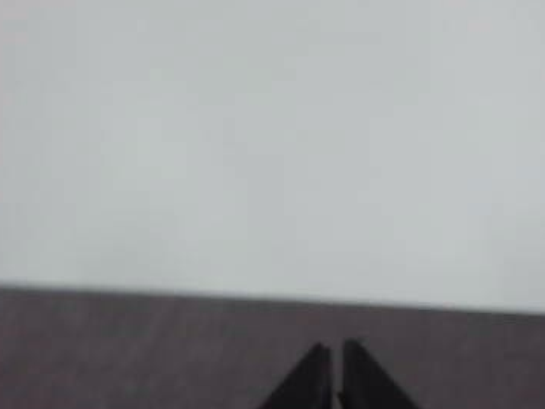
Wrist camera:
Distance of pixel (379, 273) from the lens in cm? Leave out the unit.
79.0

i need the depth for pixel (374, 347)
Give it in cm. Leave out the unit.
72.2

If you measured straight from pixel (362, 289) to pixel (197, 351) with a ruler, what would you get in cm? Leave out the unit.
20.4

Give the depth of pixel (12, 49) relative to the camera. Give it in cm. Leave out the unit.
75.7

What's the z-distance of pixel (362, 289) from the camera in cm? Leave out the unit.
80.1

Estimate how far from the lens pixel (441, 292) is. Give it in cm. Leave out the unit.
78.4

